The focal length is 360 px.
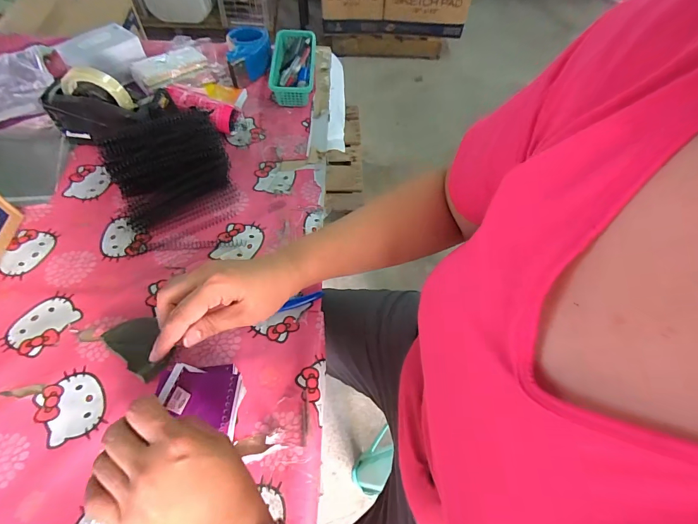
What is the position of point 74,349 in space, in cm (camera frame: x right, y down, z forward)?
(-36.2, 11.5, 47.4)

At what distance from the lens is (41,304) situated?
0.501 meters

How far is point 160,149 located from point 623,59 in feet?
1.933

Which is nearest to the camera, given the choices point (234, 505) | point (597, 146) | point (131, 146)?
point (597, 146)

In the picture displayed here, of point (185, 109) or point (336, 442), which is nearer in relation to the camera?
point (185, 109)

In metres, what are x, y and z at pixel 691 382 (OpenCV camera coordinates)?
(0.143, 0.050, 0.147)

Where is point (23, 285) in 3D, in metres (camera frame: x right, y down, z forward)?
(-0.464, 0.033, 0.514)

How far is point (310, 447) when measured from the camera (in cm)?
42.3

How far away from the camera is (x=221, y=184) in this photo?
0.615 metres

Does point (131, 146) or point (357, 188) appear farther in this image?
point (357, 188)

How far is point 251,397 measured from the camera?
0.451m

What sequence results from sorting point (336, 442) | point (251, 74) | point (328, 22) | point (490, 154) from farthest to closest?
point (328, 22) > point (336, 442) > point (251, 74) > point (490, 154)

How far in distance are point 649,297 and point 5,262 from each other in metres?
0.747

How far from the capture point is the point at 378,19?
1949 millimetres

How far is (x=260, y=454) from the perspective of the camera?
0.417 metres

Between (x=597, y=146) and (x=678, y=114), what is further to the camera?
(x=597, y=146)

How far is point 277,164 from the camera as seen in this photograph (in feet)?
2.182

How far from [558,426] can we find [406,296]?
0.400m

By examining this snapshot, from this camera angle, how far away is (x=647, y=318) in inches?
6.57

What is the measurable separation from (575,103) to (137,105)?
67.1cm

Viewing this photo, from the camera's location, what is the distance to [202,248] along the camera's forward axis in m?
0.558

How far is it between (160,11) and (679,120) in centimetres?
238.5

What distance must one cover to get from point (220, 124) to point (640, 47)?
25.78 inches
